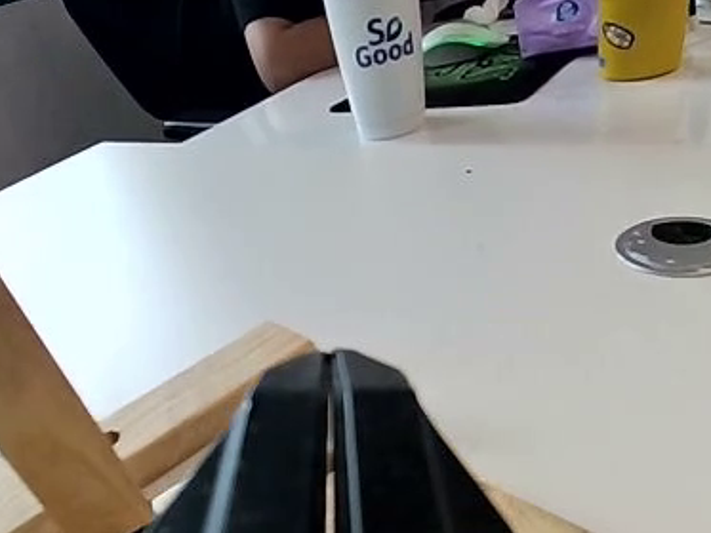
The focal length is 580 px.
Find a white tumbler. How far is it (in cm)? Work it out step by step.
Position in the image: (374, 2)
Edge pixels: (329, 20), (420, 10)
Size in the image = √((420 − 329)² + (20 − 10)²) = 92 px
Actual size ≈ 7.8 cm
Distance = focal length × actual size ÷ size in the image = 580 × 7.8 ÷ 92 = 49.2 cm
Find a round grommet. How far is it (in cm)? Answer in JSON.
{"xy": [679, 244], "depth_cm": 26.6}
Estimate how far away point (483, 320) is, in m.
0.260
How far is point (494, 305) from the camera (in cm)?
26.7
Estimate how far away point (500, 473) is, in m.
0.194
